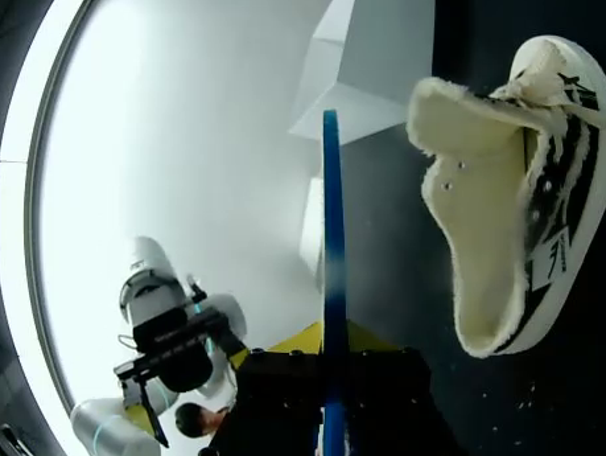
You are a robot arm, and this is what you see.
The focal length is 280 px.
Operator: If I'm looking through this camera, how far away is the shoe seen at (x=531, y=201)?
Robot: approximately 10.1cm
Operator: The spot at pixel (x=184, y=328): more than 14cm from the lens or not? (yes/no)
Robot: yes
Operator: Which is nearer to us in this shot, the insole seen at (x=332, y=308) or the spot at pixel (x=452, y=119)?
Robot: the insole seen at (x=332, y=308)
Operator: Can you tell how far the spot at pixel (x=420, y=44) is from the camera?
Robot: approximately 32.8cm
